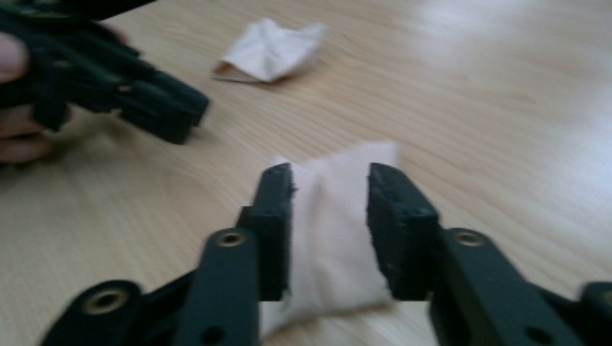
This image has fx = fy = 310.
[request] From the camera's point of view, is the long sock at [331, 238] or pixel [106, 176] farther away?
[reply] pixel [106, 176]
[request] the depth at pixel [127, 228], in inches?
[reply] roughly 7.2 in
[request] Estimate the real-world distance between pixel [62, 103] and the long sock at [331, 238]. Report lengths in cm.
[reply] roughly 15.5 cm
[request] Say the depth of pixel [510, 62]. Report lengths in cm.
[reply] roughly 26.5 cm
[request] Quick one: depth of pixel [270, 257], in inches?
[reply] roughly 3.0 in
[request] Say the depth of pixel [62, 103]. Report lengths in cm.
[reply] roughly 16.1 cm
